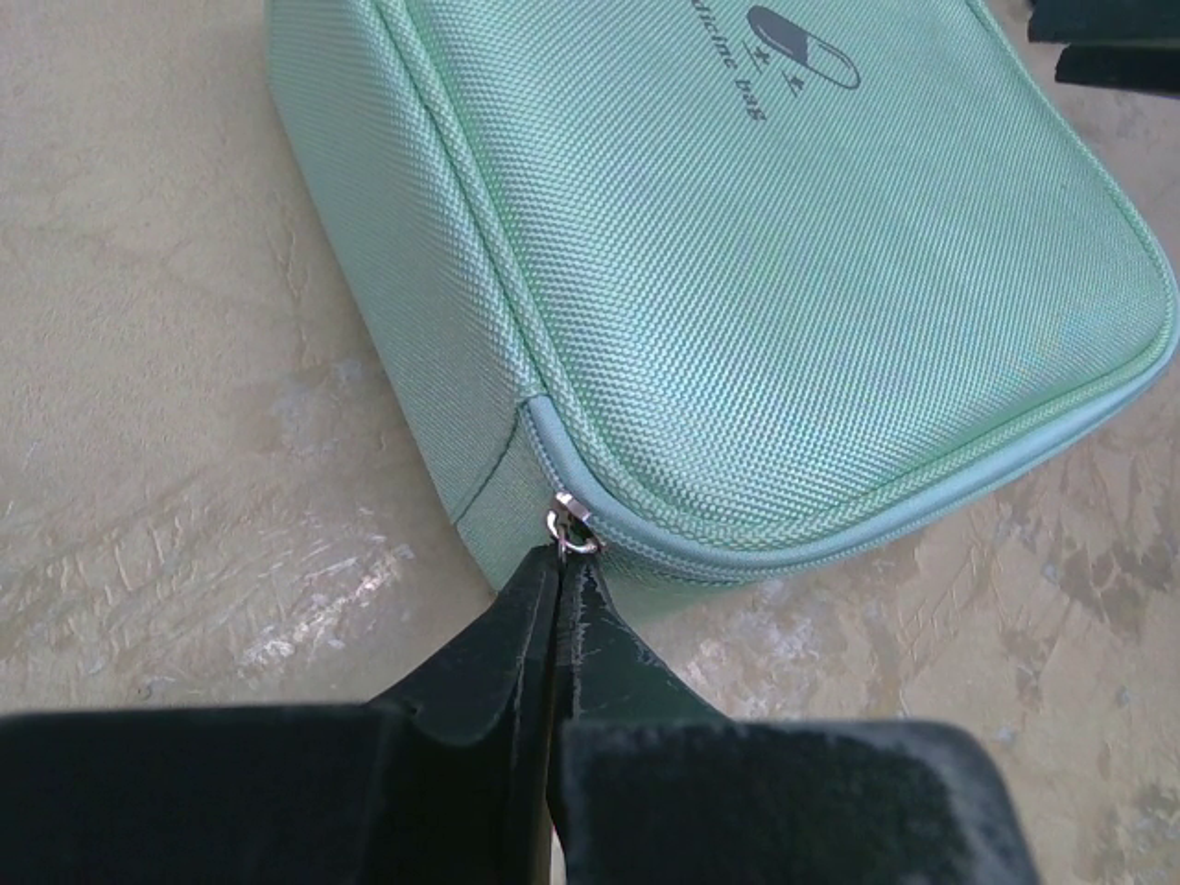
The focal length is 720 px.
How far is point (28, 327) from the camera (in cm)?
18.8
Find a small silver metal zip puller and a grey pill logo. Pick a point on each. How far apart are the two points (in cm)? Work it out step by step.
Small silver metal zip puller: at (566, 515), depth ≈ 13.6 cm
Grey pill logo: at (808, 50), depth ≈ 20.4 cm
Gap in the image plane ≈ 14.3 cm
Depth gap = 20.4 − 13.6 = 6.8 cm
Total distance = √(gap in the image plane² + depth gap²) = √(14.3² + 6.8²) = 15.8 cm
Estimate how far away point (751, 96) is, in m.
0.186
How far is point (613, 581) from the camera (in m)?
0.155
